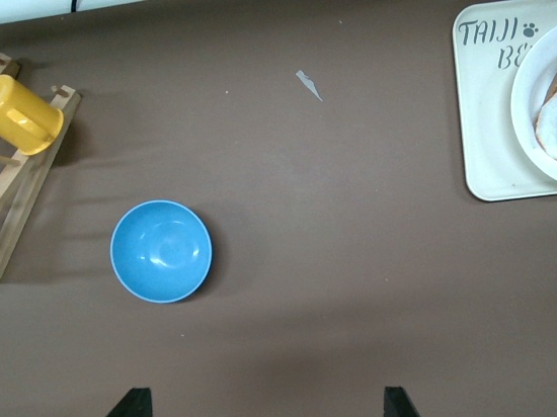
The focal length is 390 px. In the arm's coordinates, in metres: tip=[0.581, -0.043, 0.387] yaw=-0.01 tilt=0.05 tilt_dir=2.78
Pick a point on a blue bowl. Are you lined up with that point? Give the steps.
Blue bowl: at (161, 245)
Going straight down, the gripper lands at: (300, 271)
Gap right in the image ≈ -0.193 m
Gap up in the image ≈ 0.042 m
Image right, in the arm's axes = (cos(yaw), sin(yaw)) = (cos(-0.01), sin(-0.01)) = (1.000, -0.010)
Image up, in the arm's axes = (-sin(yaw), cos(yaw)) = (0.010, 1.000)
Move = gap right * image right + gap up * image up = -0.193 * (1.000, -0.010) + 0.042 * (0.010, 1.000) = (-0.193, 0.044) m
Goal = tip + move = (0.581, -0.043) + (-0.193, 0.044) = (0.388, 0.001) m
Length of the move = sqrt((-0.193)^2 + 0.044^2) = 0.198 m
Lined up (within 0.02 m)? 0.198 >= 0.02, so no
